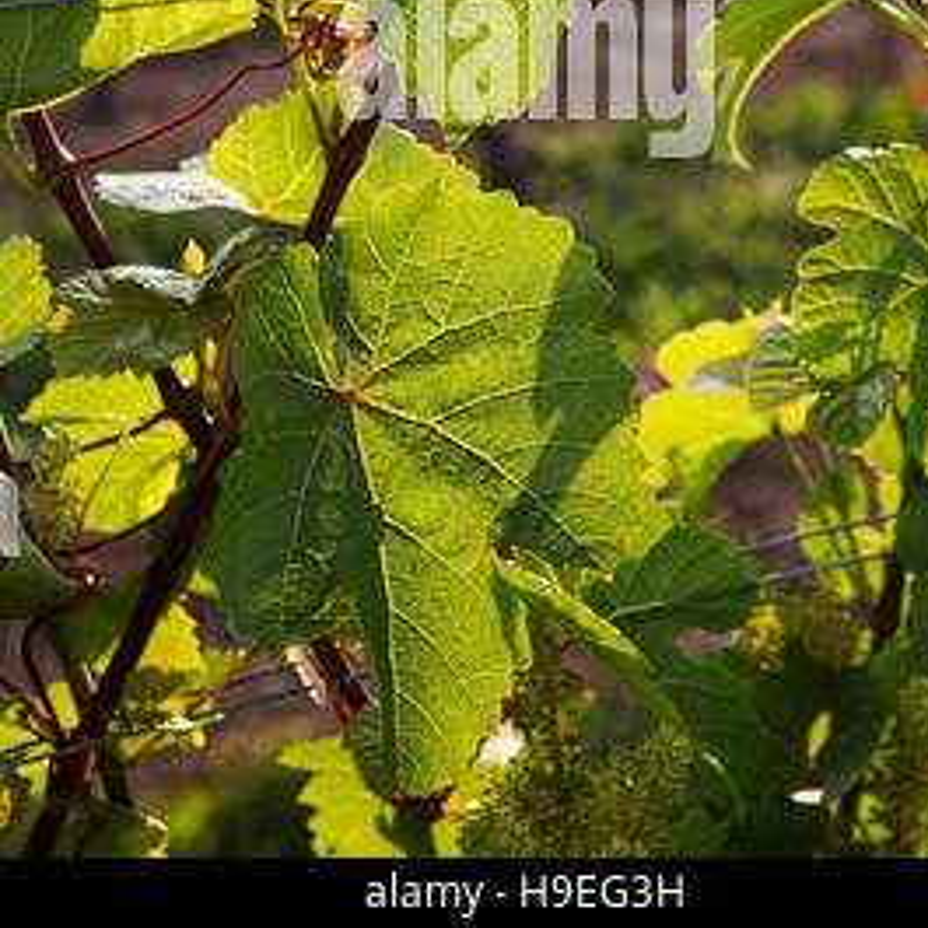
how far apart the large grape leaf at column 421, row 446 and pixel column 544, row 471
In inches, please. Looks like 1.2 inches.
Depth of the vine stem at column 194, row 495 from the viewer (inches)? It's 26.6 inches away.
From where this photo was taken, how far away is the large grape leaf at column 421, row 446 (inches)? The large grape leaf at column 421, row 446 sits about 25.6 inches away.
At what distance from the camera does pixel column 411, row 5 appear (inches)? I'd say 24.7 inches.
